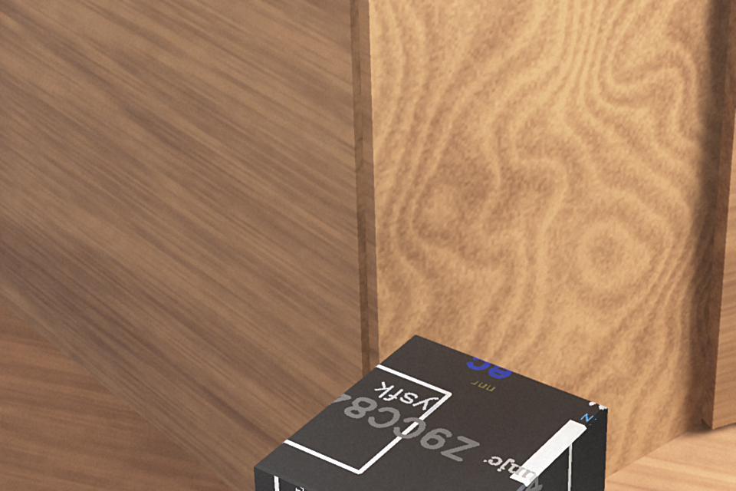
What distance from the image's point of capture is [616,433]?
85.8 cm

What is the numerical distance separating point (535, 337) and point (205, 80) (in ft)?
0.52

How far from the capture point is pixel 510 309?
2.563 ft

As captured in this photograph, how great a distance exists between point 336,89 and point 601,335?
0.18 m

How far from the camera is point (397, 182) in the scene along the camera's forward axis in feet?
2.34

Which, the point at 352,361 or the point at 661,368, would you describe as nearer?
the point at 352,361

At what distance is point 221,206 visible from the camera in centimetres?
78.9

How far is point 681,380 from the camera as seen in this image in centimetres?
87.3

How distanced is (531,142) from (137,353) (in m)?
0.23

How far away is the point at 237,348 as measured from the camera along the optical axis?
32.25 inches

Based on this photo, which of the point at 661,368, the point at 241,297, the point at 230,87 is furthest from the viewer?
the point at 661,368

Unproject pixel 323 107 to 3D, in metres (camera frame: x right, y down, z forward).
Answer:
(-0.015, -0.046, 0.709)

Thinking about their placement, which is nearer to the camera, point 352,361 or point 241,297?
point 352,361

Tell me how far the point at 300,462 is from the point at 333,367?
7.34 inches

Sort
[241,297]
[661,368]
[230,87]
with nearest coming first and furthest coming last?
[230,87]
[241,297]
[661,368]

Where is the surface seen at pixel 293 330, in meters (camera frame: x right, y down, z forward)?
(-0.028, 0.031, 0.779)

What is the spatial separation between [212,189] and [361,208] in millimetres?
93

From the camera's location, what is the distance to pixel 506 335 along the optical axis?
0.79m

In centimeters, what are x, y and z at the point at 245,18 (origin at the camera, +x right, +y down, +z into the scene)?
(-4.2, -7.9, 72.8)

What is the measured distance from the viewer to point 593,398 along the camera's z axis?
838 mm

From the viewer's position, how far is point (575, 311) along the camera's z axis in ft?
2.65

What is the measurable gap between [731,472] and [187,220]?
0.25 m
